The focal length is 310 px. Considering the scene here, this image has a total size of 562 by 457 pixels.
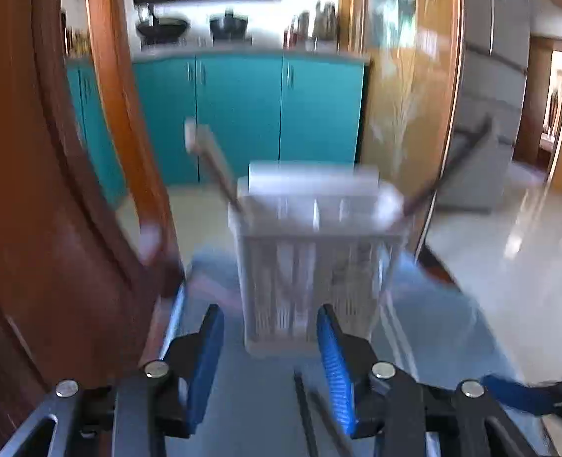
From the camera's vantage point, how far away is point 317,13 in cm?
146.5

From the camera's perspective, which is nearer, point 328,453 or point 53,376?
point 53,376

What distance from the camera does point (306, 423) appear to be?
0.229 meters

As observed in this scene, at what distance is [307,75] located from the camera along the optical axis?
1.349 metres

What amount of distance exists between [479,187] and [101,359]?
1984 millimetres

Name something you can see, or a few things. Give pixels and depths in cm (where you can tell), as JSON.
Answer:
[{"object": "dark chopstick", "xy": [455, 166]}, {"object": "glossy tiled floor", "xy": [544, 265]}, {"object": "white slotted utensil basket", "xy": [311, 275], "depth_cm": 25.3}, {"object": "grey fridge", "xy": [495, 42], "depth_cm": 112.9}, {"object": "light-ended chopstick", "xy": [207, 156], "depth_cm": 17.1}, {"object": "teal cabinets", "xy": [242, 116], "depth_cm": 141.8}]

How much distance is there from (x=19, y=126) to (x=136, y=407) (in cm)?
16.0

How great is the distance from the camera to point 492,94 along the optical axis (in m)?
1.285

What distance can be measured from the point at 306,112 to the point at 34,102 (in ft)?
4.704

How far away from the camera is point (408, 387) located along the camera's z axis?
6.9 cm

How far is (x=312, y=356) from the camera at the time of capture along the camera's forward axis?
29.9 centimetres

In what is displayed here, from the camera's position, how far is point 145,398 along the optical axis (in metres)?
0.061

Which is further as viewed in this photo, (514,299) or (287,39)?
(287,39)

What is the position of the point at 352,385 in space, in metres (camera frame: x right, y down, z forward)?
(0.020, 0.042, 0.074)

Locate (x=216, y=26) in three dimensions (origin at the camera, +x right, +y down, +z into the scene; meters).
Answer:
(-0.335, -1.089, 1.359)

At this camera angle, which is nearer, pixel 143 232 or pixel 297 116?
pixel 143 232

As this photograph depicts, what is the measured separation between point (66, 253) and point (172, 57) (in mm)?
1403

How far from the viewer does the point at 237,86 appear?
52.68 inches
